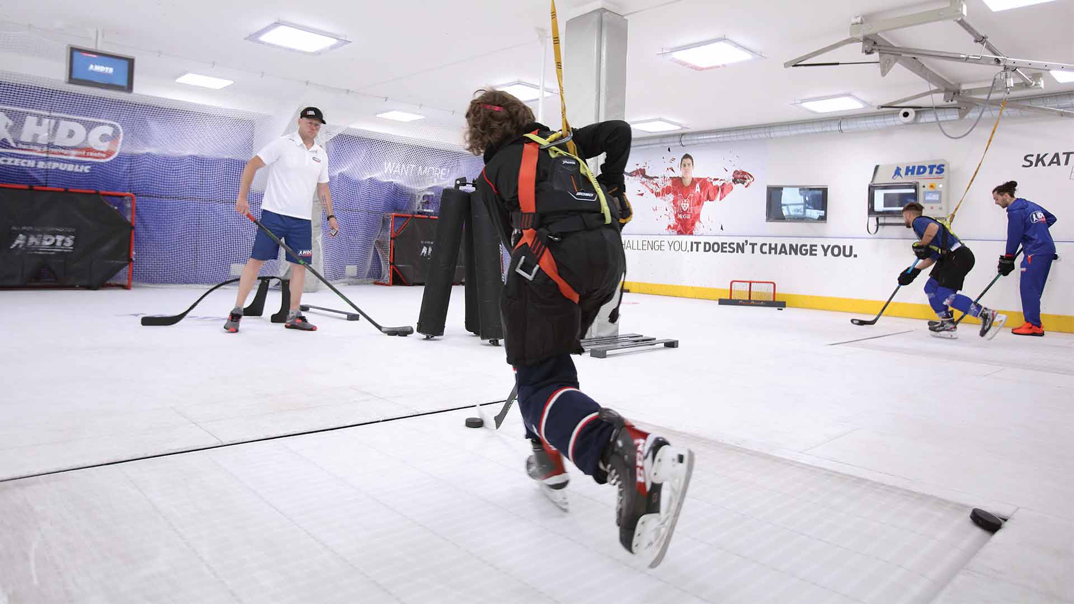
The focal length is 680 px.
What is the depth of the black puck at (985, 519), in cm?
186.9
